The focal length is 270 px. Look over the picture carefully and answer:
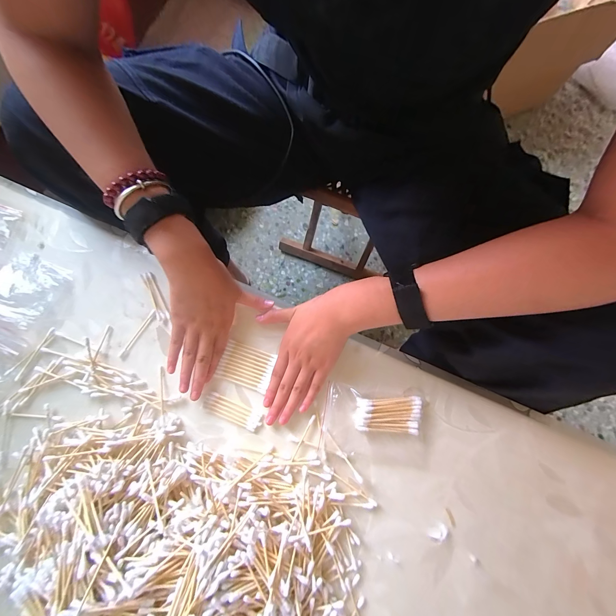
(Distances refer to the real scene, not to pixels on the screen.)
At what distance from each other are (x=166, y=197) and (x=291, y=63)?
226 millimetres

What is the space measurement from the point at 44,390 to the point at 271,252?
0.57m

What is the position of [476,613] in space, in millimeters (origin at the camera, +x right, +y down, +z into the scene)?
(178, 323, 290)

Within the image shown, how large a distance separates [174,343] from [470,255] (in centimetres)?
31.0

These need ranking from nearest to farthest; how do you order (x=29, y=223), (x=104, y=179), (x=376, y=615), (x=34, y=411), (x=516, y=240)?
(x=516, y=240), (x=104, y=179), (x=376, y=615), (x=34, y=411), (x=29, y=223)

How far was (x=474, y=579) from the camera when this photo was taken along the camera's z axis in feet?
0.96

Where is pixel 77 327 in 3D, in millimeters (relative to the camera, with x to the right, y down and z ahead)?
(-285, 24, 339)

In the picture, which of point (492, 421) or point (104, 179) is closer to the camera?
point (104, 179)

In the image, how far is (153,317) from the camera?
1.124ft

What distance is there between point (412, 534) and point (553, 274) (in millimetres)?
300

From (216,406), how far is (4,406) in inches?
9.55

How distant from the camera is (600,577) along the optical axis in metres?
0.29

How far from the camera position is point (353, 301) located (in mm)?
265

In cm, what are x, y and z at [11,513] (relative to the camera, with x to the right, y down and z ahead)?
(-31.9, 22.1, 29.6)

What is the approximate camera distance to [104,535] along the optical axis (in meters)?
0.26

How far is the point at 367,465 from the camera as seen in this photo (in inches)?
12.37

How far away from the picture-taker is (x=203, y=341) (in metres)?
0.32

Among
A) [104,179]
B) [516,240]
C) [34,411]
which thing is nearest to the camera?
[516,240]

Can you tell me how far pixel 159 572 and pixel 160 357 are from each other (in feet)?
0.67

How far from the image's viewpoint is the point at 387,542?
0.30 metres

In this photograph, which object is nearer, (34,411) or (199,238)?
(199,238)

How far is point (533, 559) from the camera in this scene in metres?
0.30

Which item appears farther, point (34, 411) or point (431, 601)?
point (34, 411)
